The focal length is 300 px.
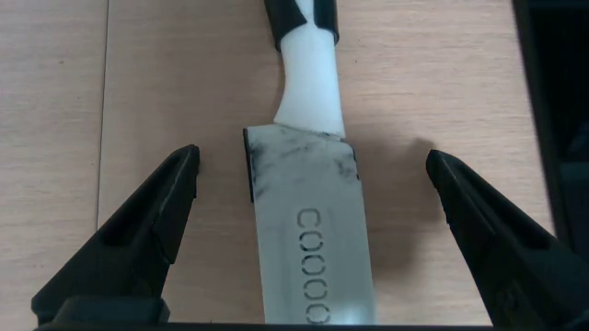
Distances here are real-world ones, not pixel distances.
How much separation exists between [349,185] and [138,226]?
0.254 feet

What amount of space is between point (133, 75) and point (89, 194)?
0.06 m

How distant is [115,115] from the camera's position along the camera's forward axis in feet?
0.49

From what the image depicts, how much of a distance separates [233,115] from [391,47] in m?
0.09

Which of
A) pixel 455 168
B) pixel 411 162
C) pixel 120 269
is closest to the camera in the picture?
pixel 120 269

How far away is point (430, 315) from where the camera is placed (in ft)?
0.43

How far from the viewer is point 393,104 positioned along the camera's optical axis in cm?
15.5

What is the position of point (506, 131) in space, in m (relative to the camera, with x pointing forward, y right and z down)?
(0.152, 0.110, -0.017)

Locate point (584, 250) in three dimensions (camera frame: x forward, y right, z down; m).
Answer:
(0.140, 0.137, 0.040)

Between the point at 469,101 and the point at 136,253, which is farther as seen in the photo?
the point at 469,101

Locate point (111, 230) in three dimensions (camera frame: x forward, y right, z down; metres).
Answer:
(0.079, -0.048, 0.017)

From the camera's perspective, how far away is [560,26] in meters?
0.16

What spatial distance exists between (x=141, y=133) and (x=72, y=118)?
3.6 cm

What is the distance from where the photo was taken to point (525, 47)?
159 millimetres

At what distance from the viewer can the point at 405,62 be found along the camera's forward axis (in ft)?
0.53

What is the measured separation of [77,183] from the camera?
14.1 centimetres

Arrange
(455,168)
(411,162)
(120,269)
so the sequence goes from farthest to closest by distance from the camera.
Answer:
(411,162)
(455,168)
(120,269)

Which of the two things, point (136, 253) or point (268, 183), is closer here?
point (136, 253)

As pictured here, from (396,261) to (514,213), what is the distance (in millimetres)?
63

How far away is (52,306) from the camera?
0.199ft

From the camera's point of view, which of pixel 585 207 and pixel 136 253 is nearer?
pixel 136 253

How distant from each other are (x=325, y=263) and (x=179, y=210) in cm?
5.8

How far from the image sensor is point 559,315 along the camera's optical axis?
0.06m
